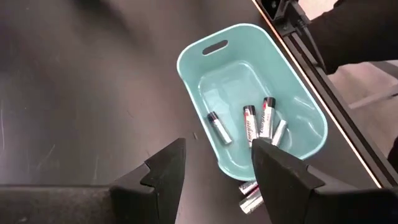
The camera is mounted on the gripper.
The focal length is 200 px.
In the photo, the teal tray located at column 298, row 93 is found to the right of the gripper.
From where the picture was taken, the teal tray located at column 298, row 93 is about 8 in away.
